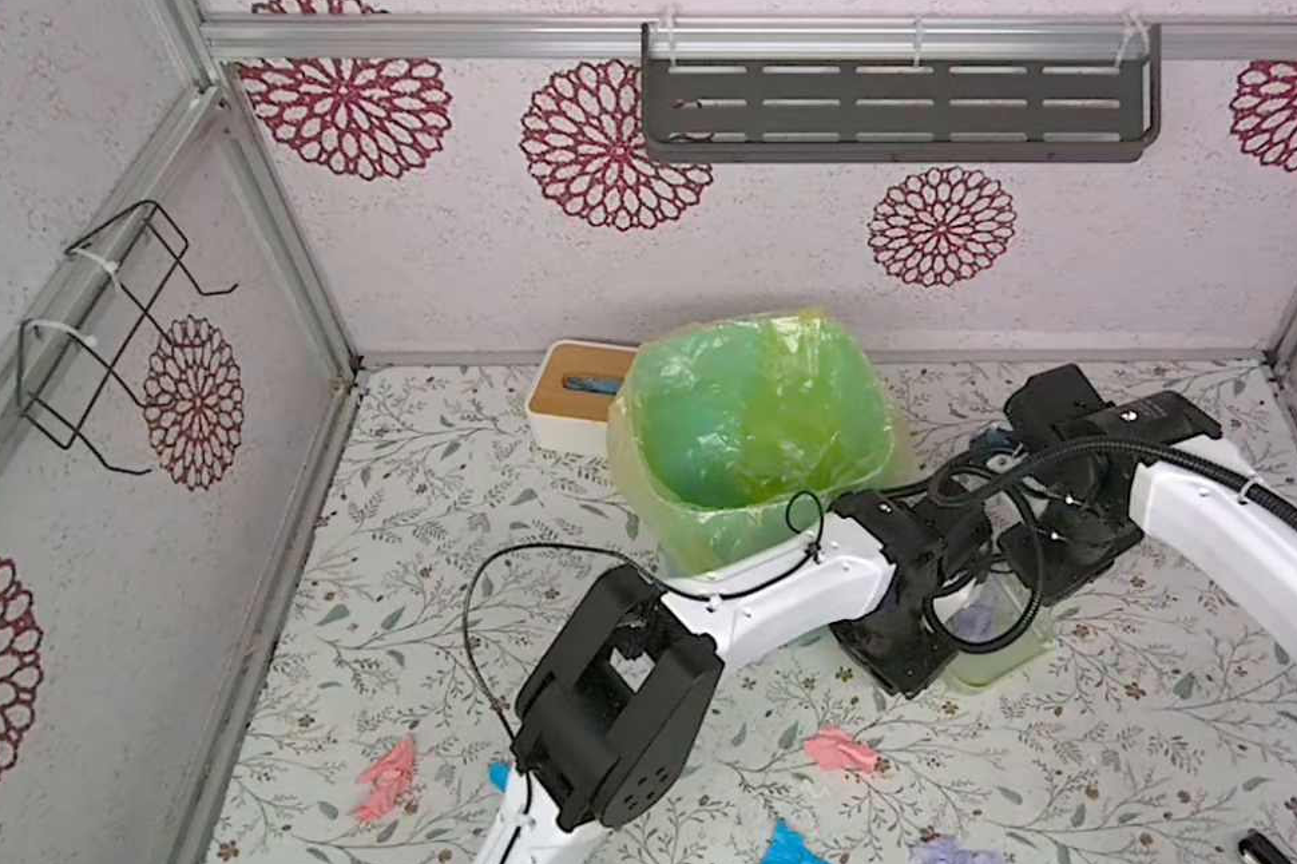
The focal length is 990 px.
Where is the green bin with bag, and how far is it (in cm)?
(734, 438), 98.3 cm
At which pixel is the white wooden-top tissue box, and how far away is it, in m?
(572, 388), 1.153 m
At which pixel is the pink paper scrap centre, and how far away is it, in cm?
(832, 748), 90.6 cm
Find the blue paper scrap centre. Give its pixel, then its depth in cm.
(786, 856), 86.1 cm
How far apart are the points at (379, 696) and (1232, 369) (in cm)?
104.2
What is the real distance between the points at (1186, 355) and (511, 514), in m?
0.848
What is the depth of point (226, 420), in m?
1.026
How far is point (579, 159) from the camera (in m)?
1.064
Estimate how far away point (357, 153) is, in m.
1.051
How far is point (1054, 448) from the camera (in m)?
0.718
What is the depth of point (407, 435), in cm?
116.5
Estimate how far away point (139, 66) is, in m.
0.887
